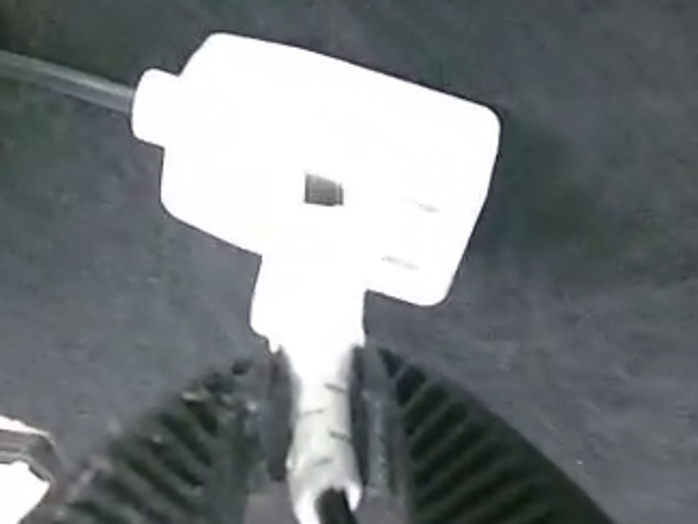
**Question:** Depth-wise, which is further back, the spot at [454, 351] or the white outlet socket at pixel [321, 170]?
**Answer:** spot at [454, 351]

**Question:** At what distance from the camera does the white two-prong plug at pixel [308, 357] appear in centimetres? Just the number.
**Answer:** 13.4

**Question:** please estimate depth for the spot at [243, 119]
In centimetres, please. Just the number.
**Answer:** 14.7

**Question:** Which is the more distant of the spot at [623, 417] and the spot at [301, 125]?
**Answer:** spot at [623, 417]

